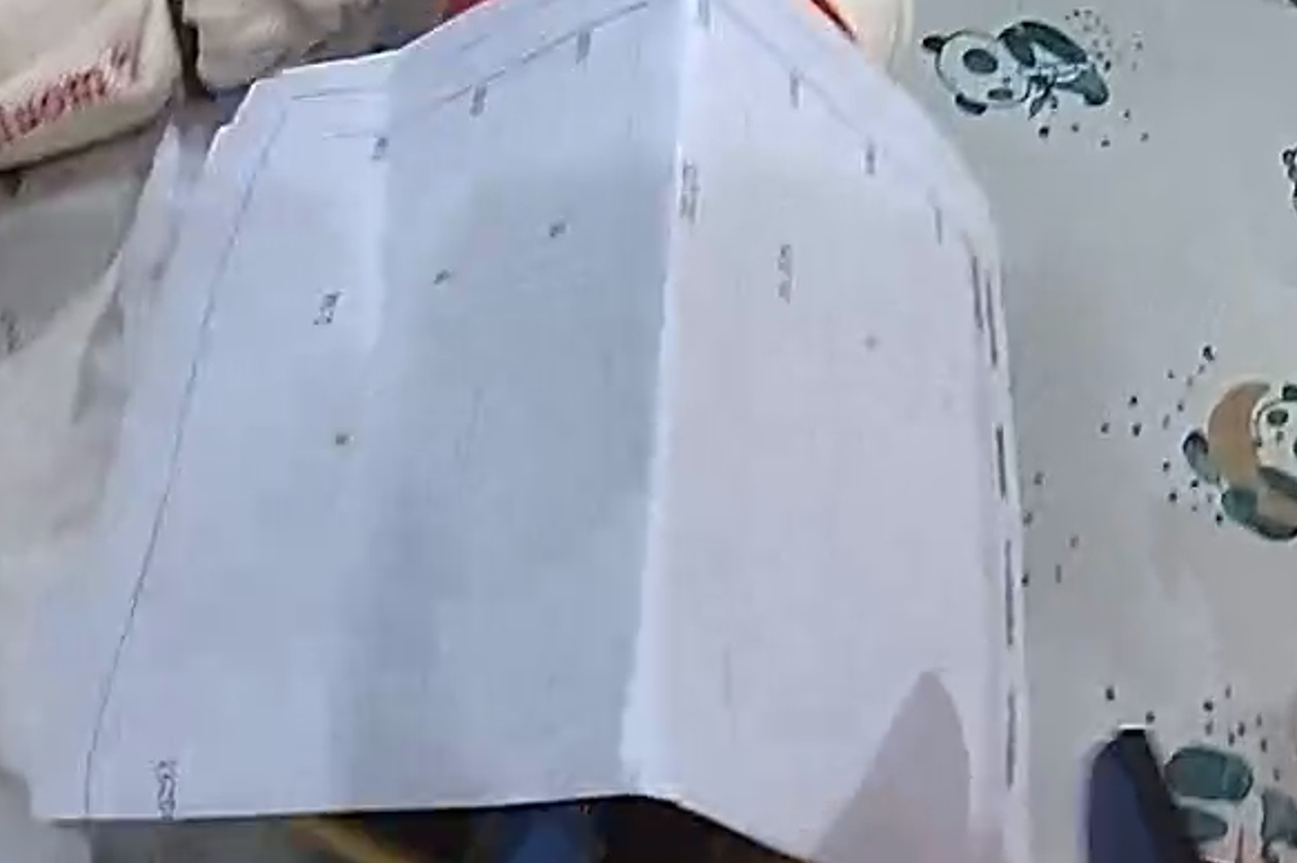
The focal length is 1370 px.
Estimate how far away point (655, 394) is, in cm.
12.3
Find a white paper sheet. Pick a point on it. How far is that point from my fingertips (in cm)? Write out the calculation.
Where the fingertips would meet: at (827, 763), depth ≈ 13.1 cm
White paper sheet: at (572, 414), depth ≈ 12.6 cm
Forward = object depth − fingertip depth = 12.6 − 13.1 = -0.5 cm
Right of the fingertips ≈ -2.4 cm
Down from the fingertips ≈ -3.4 cm
Straight-line distance = √(forward² + right² + down²) = √((-0.5)² + (-2.4)² + (-3.4)²) = 4.2 cm
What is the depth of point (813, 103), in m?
0.155
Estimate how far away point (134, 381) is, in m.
0.155
